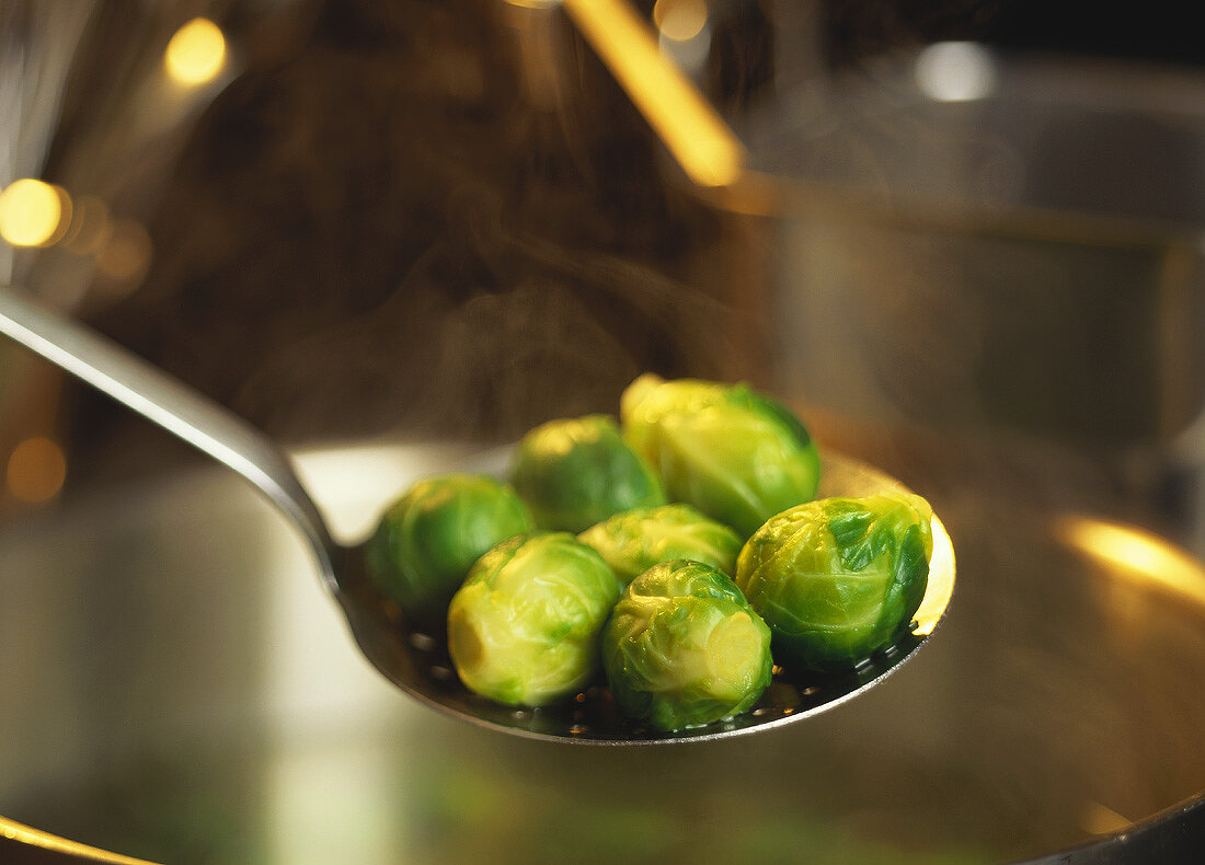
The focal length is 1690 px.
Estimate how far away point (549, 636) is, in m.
0.304
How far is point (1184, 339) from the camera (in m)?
0.451
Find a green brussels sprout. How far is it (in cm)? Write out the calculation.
Pixel: (721, 447)
Edges: (622, 399), (815, 493)
Size in the image = √((815 - 622)² + (493 - 399)²) = 215 px
Real size ≈ 4.3 cm
Distance = focal length × real size / size in the image = 1690 × 4.3 / 215 = 33.8 cm
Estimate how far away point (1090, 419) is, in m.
0.474
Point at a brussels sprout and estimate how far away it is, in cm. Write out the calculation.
Pixel: (838, 576)
Edges: (766, 620), (931, 516)
Size in the image = √((931 - 766)² + (620 - 516)²) = 195 px
Real size ≈ 3.5 cm
Distance = focal length × real size / size in the image = 1690 × 3.5 / 195 = 30.3 cm
